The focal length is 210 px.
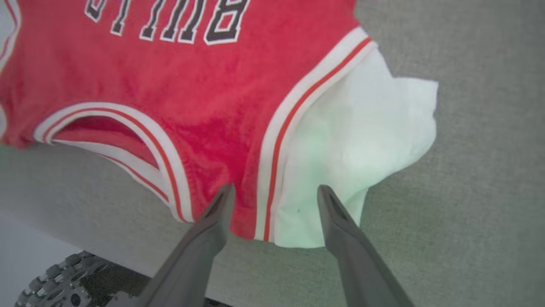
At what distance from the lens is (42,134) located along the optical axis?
0.18 metres

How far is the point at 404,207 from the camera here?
141mm

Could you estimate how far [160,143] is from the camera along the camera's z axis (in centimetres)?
15.5

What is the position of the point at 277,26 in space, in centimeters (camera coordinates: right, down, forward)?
(0.5, -9.5, 15.7)

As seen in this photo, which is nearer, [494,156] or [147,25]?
[494,156]

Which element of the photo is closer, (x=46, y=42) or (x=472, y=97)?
(x=472, y=97)

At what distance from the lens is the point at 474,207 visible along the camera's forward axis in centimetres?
13.4

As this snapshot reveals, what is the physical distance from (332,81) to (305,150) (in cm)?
4.8

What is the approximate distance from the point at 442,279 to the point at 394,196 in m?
0.06

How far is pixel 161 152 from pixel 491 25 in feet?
0.84

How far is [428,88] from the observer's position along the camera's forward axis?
0.454 ft

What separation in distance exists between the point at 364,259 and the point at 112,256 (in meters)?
0.21

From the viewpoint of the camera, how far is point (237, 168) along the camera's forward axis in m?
0.15

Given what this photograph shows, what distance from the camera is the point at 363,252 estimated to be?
0.226ft

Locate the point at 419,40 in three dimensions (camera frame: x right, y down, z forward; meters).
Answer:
(0.105, -0.079, 0.145)

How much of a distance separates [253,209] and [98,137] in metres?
0.14

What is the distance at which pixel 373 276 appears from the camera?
0.06 meters

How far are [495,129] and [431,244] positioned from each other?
88mm

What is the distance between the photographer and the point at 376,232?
14.3 cm

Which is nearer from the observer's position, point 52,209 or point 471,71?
point 471,71

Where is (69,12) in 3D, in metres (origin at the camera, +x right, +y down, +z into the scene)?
(-0.192, -0.134, 0.188)
